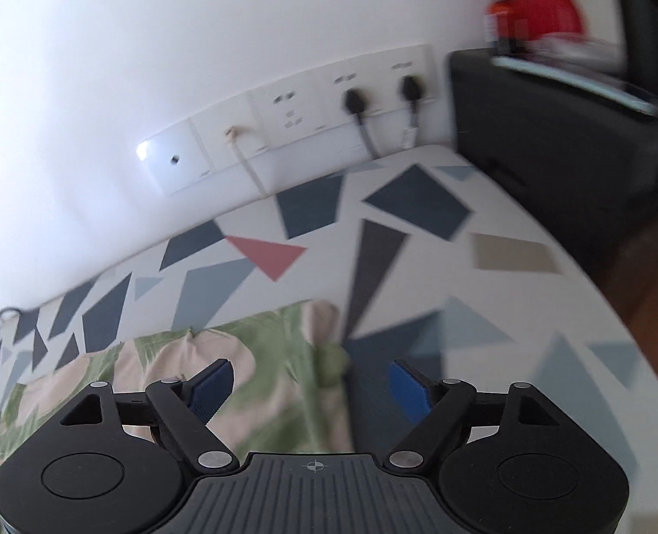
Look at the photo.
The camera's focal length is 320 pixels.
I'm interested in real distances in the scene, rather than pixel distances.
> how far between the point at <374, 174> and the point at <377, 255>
16.6 centimetres or so.
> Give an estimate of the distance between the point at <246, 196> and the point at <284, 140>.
It's about 10.5 centimetres.
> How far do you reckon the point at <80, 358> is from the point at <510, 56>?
They're about 65.4 centimetres apart.
